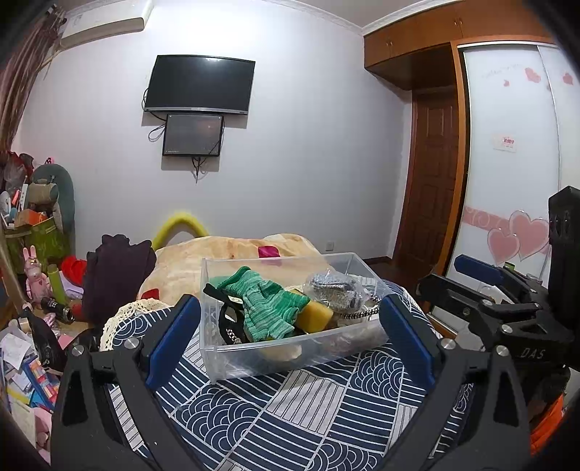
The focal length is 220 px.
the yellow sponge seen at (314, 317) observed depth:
25.3 centimeters
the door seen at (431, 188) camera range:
181.5 centimeters
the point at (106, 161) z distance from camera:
107.8 centimeters
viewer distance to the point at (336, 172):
183.6 centimeters
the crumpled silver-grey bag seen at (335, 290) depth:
26.4 centimeters
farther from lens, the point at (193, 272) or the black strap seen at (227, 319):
the point at (193, 272)
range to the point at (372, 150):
192.1 centimeters
